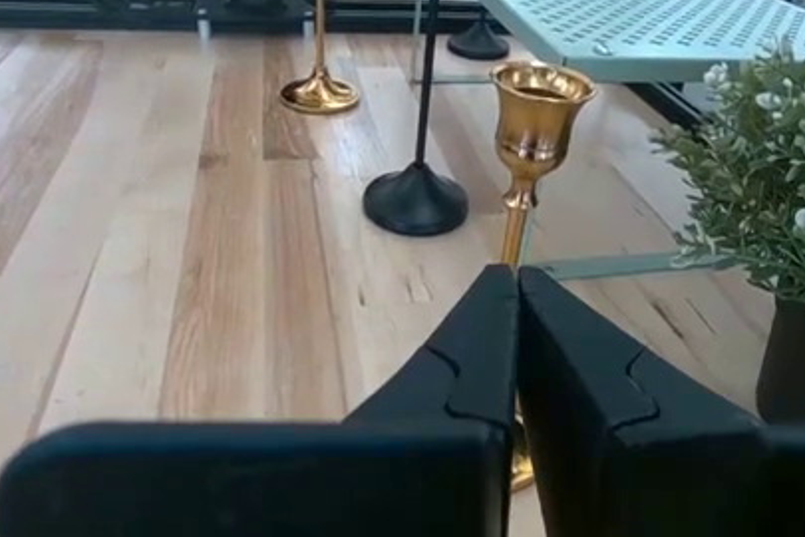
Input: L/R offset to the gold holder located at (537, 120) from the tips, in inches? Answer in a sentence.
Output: The arm's lateral step to align the jaws with the gold holder located at (537, 120) is 0.6 inches to the right.
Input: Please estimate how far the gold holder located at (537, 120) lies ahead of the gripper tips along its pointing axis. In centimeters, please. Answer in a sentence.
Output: The gold holder located at (537, 120) lies ahead of the gripper tips, along the gripper axis, by 9.4 centimeters.
